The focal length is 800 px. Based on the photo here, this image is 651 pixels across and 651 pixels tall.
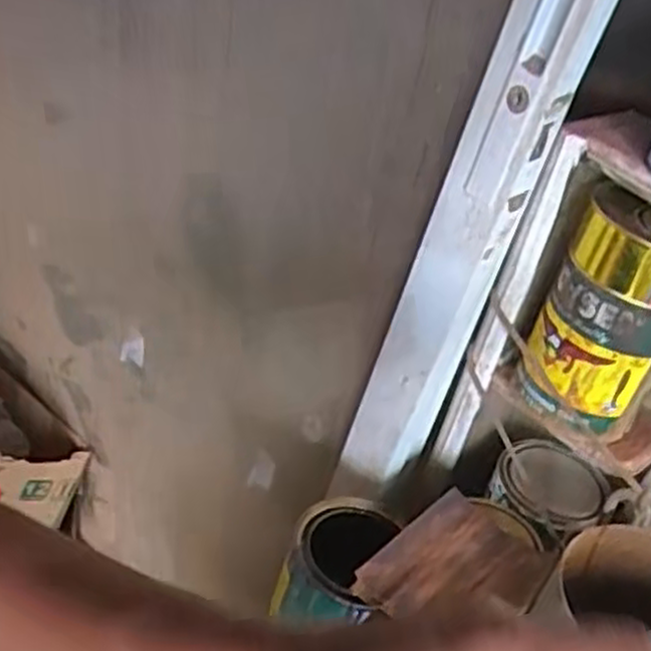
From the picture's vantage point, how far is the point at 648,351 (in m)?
0.561

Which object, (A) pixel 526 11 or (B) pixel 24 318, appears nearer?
(A) pixel 526 11

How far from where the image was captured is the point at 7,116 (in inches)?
43.79

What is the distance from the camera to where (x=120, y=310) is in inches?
38.10

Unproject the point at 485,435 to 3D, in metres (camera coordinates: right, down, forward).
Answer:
(0.154, 0.106, 0.749)

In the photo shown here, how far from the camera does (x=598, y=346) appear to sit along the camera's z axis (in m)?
0.566

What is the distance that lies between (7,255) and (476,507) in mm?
853

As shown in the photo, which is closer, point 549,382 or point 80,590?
point 80,590

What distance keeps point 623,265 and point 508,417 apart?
0.845ft

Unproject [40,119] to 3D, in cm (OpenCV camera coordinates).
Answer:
(-36.5, -26.2, 107.7)

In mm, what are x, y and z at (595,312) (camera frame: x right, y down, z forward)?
(190, -8, 554)

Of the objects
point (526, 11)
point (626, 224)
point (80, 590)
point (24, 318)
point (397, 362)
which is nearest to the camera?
point (80, 590)

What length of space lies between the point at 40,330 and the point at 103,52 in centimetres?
41.8

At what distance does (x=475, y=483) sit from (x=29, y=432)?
0.738 meters

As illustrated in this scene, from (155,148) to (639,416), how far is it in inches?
26.48

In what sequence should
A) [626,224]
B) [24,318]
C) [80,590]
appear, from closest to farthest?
1. [80,590]
2. [626,224]
3. [24,318]

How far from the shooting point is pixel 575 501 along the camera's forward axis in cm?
67.1

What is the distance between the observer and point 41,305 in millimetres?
1157

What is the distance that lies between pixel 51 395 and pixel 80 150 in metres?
0.359

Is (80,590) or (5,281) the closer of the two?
(80,590)

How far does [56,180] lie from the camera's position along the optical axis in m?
1.127

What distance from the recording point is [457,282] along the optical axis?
0.557 metres

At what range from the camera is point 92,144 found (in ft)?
3.483
